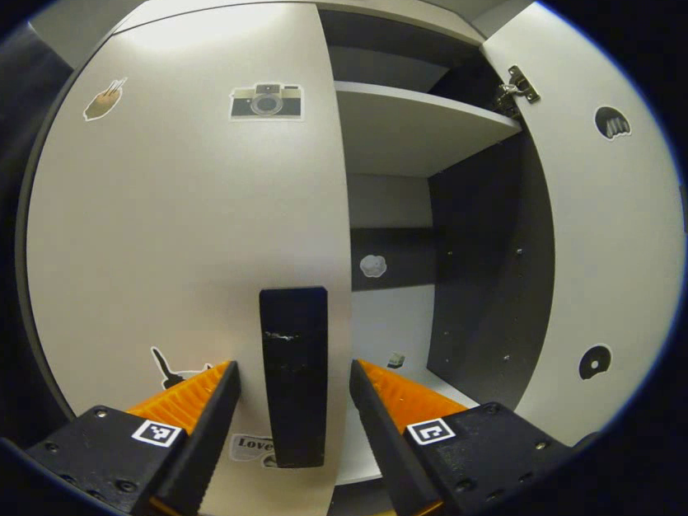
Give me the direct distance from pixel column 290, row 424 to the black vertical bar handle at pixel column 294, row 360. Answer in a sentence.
The direct distance between pixel column 290, row 424 and the black vertical bar handle at pixel column 294, row 360 works out to 4.9 centimetres.

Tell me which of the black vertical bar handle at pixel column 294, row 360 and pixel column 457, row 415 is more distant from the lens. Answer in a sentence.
Of the pair the black vertical bar handle at pixel column 294, row 360 and pixel column 457, row 415, the one farther out is the black vertical bar handle at pixel column 294, row 360.

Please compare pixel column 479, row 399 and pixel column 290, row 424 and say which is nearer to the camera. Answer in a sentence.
When pixel column 479, row 399 and pixel column 290, row 424 are compared by distance to the camera, the closer is pixel column 290, row 424.

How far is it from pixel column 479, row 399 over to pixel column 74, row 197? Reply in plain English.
Straight-line distance, pixel column 479, row 399 to pixel column 74, row 197: 60.7 centimetres.

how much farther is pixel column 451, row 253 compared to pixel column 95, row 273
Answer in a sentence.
How much farther pixel column 451, row 253 is than pixel column 95, row 273 from the camera: 37.9 centimetres.

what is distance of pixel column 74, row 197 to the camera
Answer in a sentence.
The distance between the lens and pixel column 74, row 197 is 10.3 centimetres.

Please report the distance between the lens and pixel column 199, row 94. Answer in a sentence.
The range from the camera to pixel column 199, row 94 is 12.6 centimetres.

